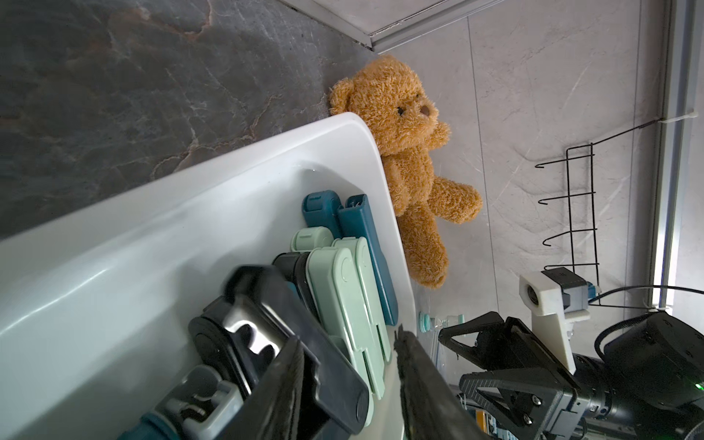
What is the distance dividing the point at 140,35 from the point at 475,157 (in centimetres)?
59.8

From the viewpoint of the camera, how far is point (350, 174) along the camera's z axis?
241mm

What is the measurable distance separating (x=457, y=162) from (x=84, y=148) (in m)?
0.617

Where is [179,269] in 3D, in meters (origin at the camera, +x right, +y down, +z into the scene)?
(-0.090, 0.029, 0.129)

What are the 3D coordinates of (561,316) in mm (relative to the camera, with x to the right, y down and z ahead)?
(197, 93, 231)

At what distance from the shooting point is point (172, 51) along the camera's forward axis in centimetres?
14.3

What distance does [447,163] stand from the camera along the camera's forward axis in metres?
0.603

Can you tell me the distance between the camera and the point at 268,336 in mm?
135

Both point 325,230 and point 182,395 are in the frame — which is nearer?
point 182,395

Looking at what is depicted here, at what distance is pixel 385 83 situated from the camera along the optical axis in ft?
0.961

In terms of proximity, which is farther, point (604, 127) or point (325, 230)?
point (604, 127)

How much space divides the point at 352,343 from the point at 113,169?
0.173 metres

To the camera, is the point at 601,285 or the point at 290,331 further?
the point at 601,285

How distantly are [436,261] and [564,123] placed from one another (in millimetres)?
399

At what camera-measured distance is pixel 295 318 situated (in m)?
0.141

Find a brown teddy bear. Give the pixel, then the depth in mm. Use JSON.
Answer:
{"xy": [404, 125], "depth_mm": 303}

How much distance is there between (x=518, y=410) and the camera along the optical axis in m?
0.231

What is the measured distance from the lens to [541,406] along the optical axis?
218 mm
